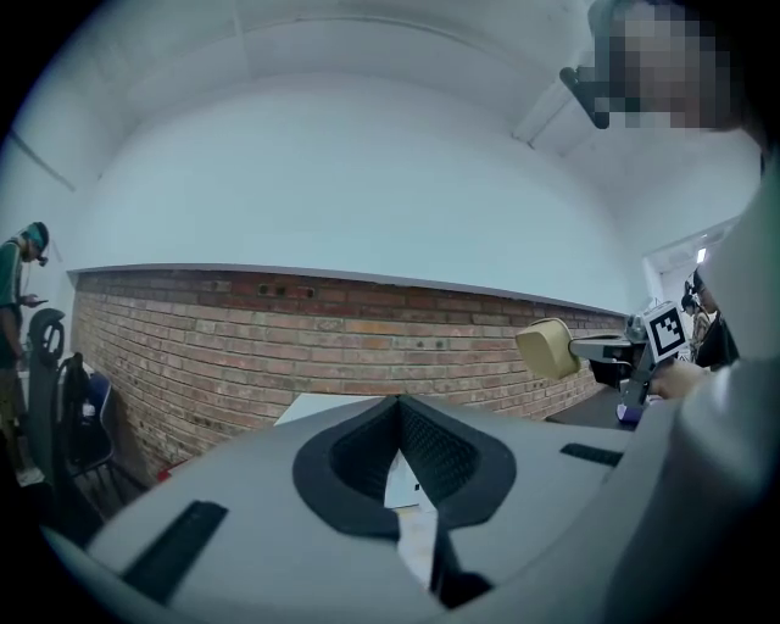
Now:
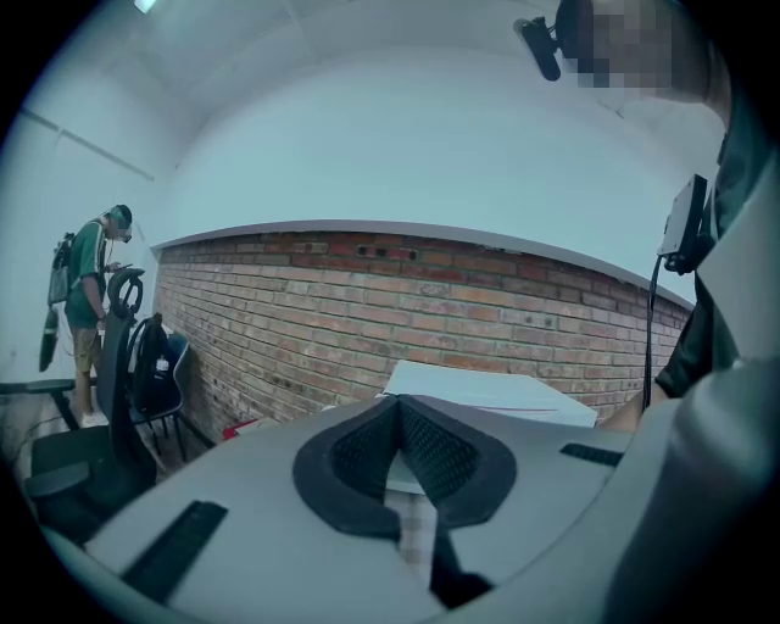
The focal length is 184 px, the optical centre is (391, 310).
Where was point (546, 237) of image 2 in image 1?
[428, 273]
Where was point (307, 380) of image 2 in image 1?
[224, 418]
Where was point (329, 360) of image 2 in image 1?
[240, 397]
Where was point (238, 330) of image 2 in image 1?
[156, 371]
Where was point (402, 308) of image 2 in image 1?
[302, 344]
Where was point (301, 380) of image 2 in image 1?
[219, 418]
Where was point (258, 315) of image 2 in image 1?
[173, 354]
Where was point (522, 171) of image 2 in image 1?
[411, 211]
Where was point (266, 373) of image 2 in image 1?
[186, 413]
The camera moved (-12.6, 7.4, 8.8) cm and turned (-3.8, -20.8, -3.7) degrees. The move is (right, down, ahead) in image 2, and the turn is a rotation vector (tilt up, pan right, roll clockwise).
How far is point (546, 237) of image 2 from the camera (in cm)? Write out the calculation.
Match in image 1: (428, 273)
Lens distortion: too large to triangulate
Depth ≈ 45.4 cm
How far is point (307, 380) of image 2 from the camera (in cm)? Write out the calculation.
Match in image 1: (224, 418)
Lens distortion: too large to triangulate
Depth ≈ 68.7 cm
